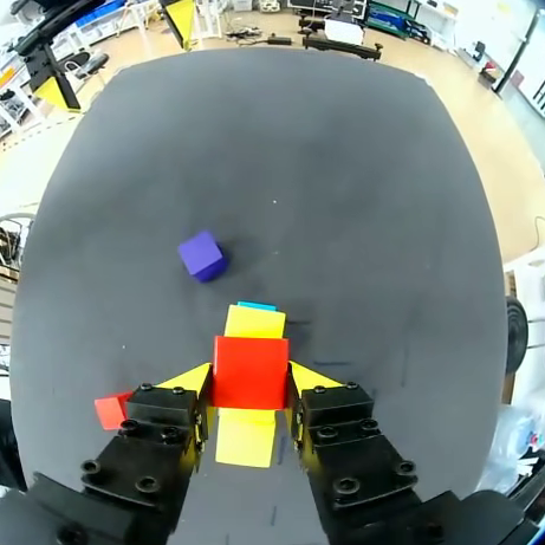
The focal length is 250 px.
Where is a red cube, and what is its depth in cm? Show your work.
Position in the image: (248, 370)
Endpoints: (212, 371), (287, 374)
Span in the image = √((287 - 212)² + (374 - 371)²) = 75 px
Real span ≈ 3.1 cm
Distance = focal length × real span / span in the image = 250 × 3.1 / 75 = 10.3 cm
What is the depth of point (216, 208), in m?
0.244
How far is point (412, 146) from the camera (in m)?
0.260
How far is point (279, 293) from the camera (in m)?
0.221
